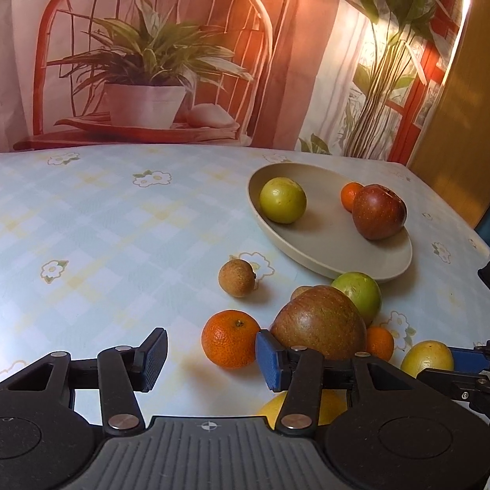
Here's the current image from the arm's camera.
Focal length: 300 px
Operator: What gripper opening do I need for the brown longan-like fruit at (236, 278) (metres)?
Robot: 0.028 meters
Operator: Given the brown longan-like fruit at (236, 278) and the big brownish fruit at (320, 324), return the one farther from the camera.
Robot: the brown longan-like fruit
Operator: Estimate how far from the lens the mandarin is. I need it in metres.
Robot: 0.165 meters
